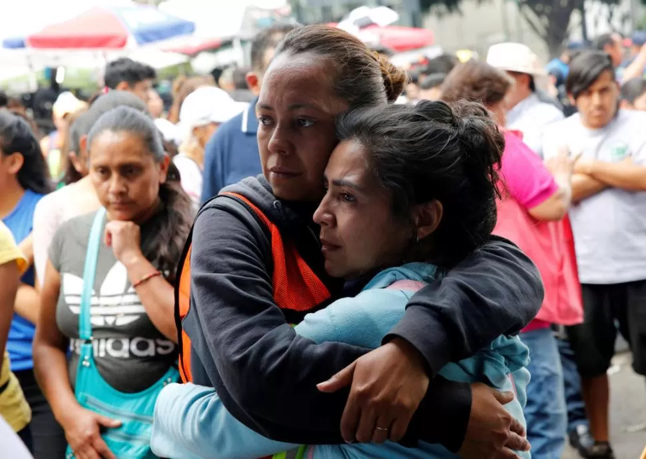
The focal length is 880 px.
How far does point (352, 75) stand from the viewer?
192 cm

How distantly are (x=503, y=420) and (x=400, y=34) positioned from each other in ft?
65.7

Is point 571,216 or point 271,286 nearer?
point 271,286

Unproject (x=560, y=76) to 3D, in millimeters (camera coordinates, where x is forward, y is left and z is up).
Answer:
(13281, -3592, 2307)

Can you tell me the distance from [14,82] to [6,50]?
5974 millimetres

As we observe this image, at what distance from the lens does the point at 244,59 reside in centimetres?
1864

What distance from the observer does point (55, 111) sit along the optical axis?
26.8 feet

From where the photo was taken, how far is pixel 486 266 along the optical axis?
1720mm

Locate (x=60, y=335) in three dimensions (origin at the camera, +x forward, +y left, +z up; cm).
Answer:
(311, 93, -38)

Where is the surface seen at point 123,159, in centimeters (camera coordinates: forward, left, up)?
(303, 69, 24)

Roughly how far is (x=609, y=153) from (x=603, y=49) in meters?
7.22

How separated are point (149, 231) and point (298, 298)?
52.6 inches

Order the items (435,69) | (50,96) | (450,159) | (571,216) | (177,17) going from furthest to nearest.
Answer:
1. (177,17)
2. (50,96)
3. (435,69)
4. (571,216)
5. (450,159)

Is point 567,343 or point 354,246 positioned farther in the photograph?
point 567,343

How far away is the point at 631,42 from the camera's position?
18.9 metres

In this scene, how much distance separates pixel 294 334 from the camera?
1.60 m

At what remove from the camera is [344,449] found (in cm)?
168

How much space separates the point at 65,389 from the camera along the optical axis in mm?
2982

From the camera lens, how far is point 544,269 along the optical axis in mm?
4215

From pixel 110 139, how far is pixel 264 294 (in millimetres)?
1598

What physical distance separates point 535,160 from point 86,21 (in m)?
10.2

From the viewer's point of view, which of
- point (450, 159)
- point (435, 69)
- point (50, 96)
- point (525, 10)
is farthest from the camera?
point (525, 10)

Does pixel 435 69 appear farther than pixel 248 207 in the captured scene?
Yes
